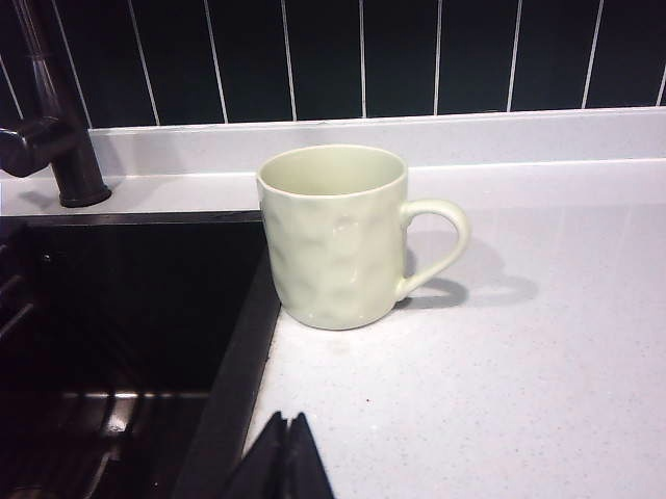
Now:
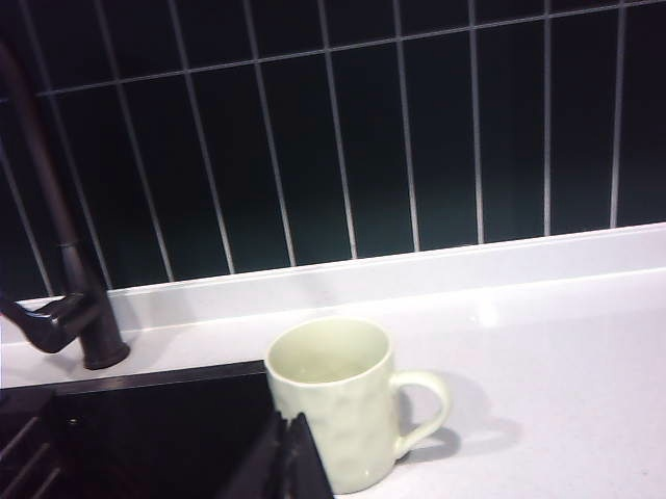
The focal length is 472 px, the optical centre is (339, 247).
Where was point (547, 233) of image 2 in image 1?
[585, 106]
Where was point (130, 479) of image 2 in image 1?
[108, 323]
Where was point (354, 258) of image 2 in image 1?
[363, 116]
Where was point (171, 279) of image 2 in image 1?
[158, 122]
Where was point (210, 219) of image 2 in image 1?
[204, 54]
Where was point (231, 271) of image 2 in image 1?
[225, 120]
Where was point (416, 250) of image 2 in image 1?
[434, 113]
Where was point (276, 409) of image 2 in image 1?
[268, 237]
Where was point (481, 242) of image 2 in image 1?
[508, 110]
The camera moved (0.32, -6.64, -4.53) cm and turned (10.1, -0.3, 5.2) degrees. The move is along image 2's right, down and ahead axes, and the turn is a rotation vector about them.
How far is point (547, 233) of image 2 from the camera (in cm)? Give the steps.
Match in image 1: (585, 106)
Lens distortion: small
Without the rotation = (585, 106) rotated by (-10.1, 0.3, -5.2) degrees = (569, 172)
Shift in y = 172 − 233 = -61 px
Pixels from centre = 172 − 247 = -75 px
Depth = (focal length × move down − pixels from centre × move ahead) ÷ shift = (472 × (-6.64) − (-75) × (-4.53)) ÷ (-61) = (-3134.08 − 339.75) ÷ (-61) = -3473.83 ÷ (-61) = 56.9 cm
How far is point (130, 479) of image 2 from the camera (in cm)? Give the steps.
Match in image 1: (108, 323)
Lens distortion: small
Without the rotation = (108, 323) rotated by (-10.1, 0.3, -5.2) degrees = (112, 433)
Shift in y = 433 − 479 = -46 px
Pixels from centre = 433 − 247 = 186 px
Depth = (focal length × move down − pixels from centre × move ahead) ÷ shift = (472 × (-6.64) − 186 × (-4.53)) ÷ (-46) = (-3134.08 − (-842.58)) ÷ (-46) = -2291.5 ÷ (-46) = 49.8 cm
